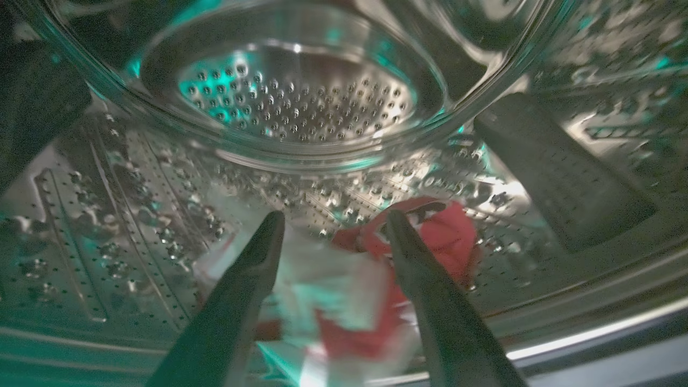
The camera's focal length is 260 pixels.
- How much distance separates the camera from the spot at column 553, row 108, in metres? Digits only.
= 0.266
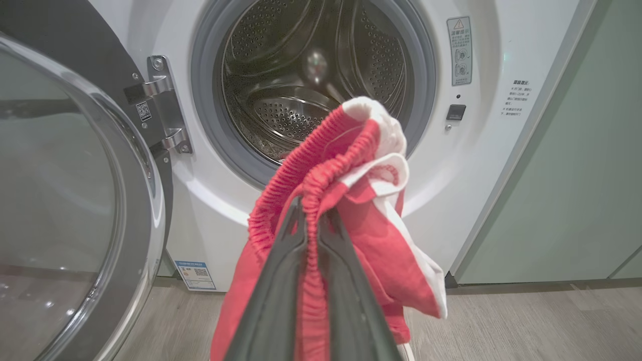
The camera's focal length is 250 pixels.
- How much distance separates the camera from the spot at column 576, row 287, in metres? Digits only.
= 0.655
